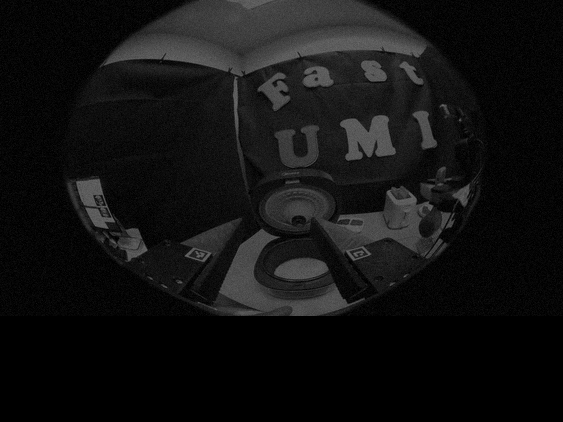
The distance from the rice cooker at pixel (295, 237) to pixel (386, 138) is 77.2 cm.
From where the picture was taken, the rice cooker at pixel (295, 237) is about 32.7 cm away.
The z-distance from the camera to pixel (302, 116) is 88.7 cm.
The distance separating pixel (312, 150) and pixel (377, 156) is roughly 40.7 cm.
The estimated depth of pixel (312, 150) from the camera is 85.4 cm.
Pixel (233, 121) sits 102.0 cm from the camera.
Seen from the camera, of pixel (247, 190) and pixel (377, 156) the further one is pixel (247, 190).
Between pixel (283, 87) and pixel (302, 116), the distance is 32.7 cm.
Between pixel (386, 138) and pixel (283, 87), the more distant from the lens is pixel (283, 87).
